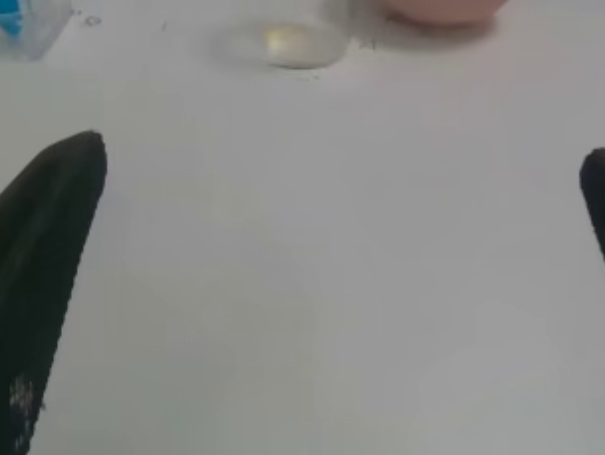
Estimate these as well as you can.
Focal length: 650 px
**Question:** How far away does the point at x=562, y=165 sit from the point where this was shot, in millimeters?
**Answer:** 419 millimeters

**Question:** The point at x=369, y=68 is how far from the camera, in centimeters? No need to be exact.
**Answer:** 49 centimeters

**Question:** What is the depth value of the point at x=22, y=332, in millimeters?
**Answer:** 82 millimeters

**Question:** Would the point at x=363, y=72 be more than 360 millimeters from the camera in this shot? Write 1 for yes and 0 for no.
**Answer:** 1

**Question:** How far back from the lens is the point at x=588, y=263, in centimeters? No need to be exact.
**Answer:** 36 centimeters

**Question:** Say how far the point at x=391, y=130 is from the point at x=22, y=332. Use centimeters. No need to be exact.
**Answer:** 38 centimeters

